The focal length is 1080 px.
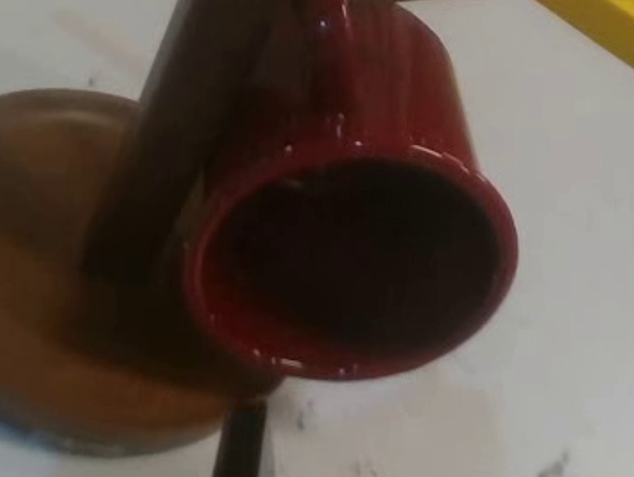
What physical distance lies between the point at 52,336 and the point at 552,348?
215 mm

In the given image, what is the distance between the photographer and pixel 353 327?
35.7cm

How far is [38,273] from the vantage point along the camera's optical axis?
35.8cm

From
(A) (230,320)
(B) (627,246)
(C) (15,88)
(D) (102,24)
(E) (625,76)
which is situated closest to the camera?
(A) (230,320)

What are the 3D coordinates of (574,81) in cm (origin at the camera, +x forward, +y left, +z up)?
(60.7, -14.4, 8.8)

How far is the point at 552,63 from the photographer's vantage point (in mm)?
611

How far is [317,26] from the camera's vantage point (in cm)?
29.1

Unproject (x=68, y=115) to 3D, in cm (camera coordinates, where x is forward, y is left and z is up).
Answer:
(40.2, 9.2, 4.6)

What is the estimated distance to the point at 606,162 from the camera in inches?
22.31

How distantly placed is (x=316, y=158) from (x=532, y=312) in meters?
0.207

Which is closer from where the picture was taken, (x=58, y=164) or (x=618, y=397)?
(x=58, y=164)

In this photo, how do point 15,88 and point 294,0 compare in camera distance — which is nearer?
point 294,0

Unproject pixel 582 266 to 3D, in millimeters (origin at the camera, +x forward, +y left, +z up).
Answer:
(502, -123, -13)

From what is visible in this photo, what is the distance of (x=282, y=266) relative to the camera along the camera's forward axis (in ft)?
1.227

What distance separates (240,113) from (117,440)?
0.353 ft

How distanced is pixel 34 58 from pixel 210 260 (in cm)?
16.5

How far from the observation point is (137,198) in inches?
13.43

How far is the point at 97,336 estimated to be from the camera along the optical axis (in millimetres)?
352

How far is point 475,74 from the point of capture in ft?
1.872

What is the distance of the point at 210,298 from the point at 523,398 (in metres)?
0.162

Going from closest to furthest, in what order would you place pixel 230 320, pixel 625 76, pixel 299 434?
pixel 230 320
pixel 299 434
pixel 625 76

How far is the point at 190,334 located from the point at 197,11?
0.120 meters

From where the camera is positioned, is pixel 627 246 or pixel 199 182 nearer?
pixel 199 182
